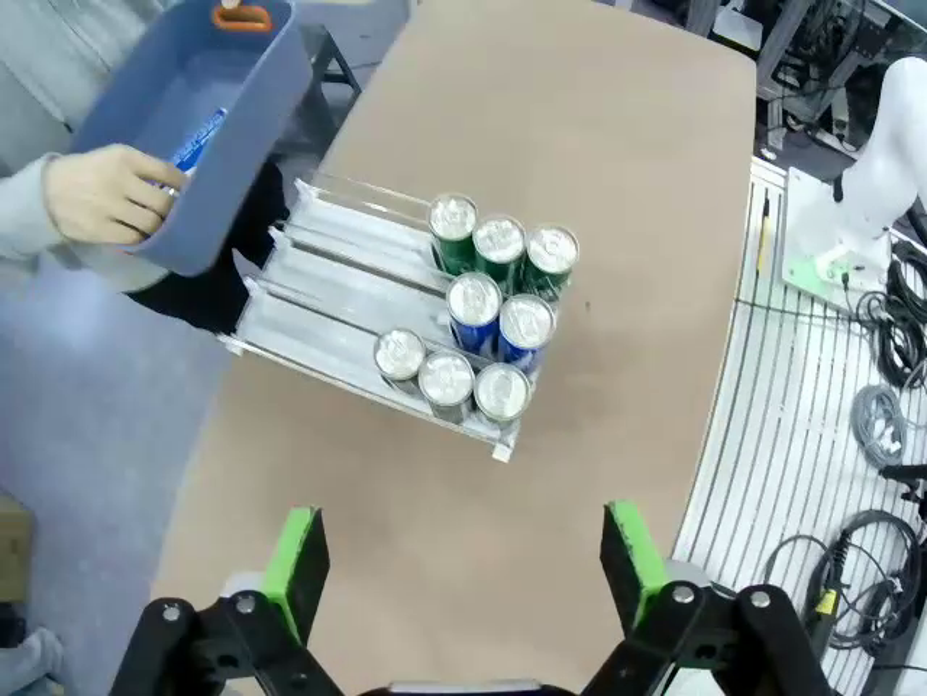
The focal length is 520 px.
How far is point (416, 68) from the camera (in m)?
0.735
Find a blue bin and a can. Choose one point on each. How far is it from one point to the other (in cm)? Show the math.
Blue bin: at (191, 68), depth ~ 48.0 cm
Can: at (474, 297), depth ~ 48.9 cm
Gap in the image plane ~ 42.4 cm
Depth gap = 48.9 - 48.0 = 0.9 cm
Total distance = sqrt(gap in the image plane**2 + depth gap**2) = sqrt(42.4**2 + 0.9**2) = 42.4 cm
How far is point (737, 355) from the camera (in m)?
0.744
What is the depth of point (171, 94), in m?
0.476
